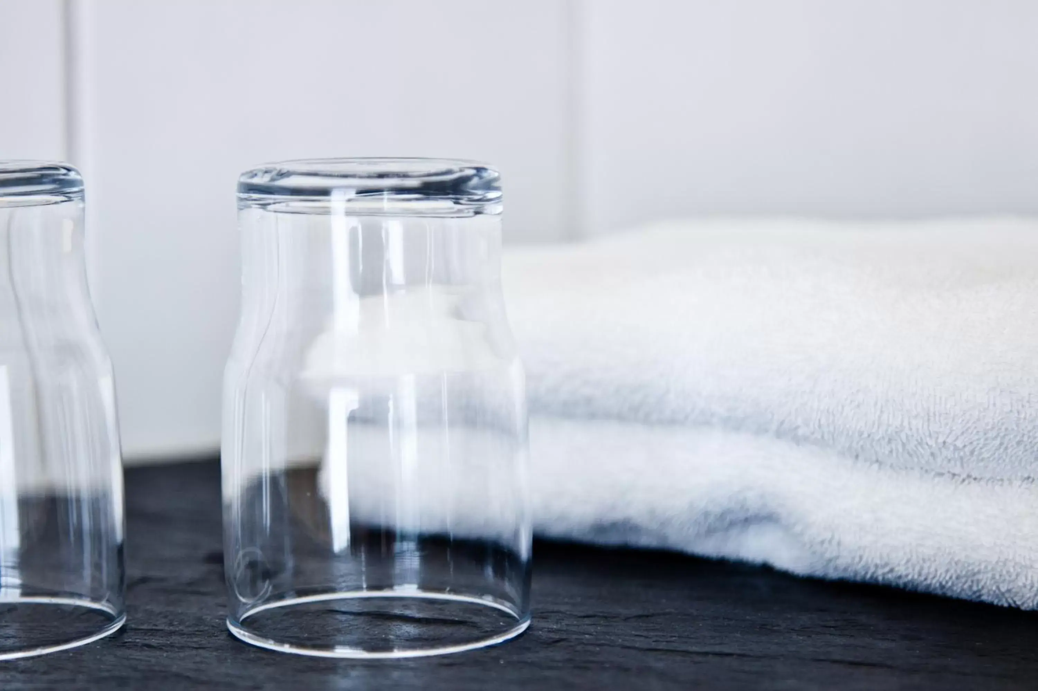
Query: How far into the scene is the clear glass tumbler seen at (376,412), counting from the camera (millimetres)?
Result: About 401 millimeters.
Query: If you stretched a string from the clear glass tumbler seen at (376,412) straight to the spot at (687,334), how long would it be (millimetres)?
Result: Best guess: 83 millimeters.
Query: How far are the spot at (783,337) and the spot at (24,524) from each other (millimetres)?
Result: Close to 179 millimeters.
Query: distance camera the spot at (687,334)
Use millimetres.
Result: The camera is 437 millimeters from the spot at (687,334).
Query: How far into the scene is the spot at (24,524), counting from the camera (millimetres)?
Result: 409 millimeters or so.
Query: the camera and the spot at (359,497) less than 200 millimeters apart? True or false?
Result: false
